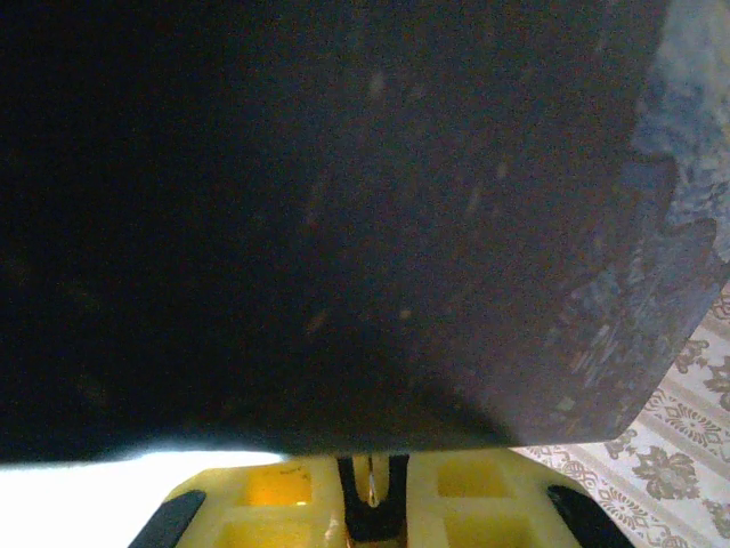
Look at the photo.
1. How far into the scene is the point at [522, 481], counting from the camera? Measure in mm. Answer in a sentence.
In camera coordinates, the point at [522, 481] has a depth of 67 millimetres.
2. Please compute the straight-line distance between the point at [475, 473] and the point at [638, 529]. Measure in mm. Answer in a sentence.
A straight line from the point at [475, 473] to the point at [638, 529] would be 653 millimetres long.
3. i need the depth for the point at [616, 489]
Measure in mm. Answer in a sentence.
Measured from the camera, the point at [616, 489] is 571 millimetres away.
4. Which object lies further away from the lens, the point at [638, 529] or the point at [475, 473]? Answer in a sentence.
Depth comparison of the point at [638, 529] and the point at [475, 473]: the farther is the point at [638, 529].
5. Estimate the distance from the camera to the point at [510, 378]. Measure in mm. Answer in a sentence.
Seen from the camera, the point at [510, 378] lies at a depth of 70 millimetres.
